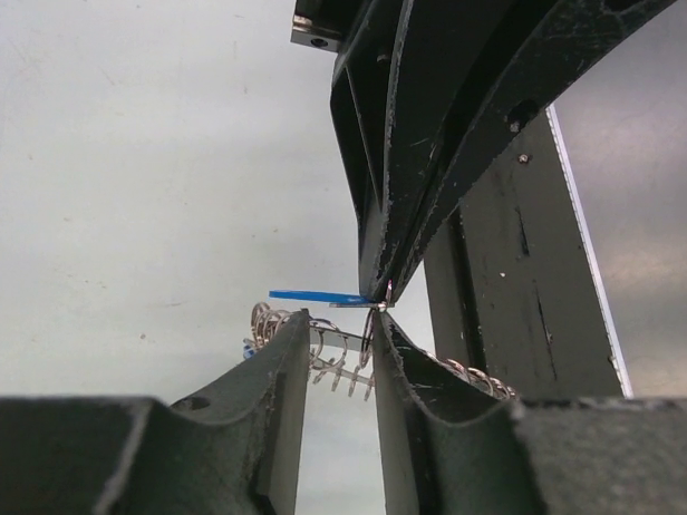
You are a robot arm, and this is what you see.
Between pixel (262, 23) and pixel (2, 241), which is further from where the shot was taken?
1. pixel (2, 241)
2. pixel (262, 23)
2. pixel (262, 23)
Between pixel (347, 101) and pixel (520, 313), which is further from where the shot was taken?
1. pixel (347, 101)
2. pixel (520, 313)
2. pixel (520, 313)
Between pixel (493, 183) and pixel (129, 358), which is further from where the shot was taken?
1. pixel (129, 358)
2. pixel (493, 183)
2. pixel (493, 183)
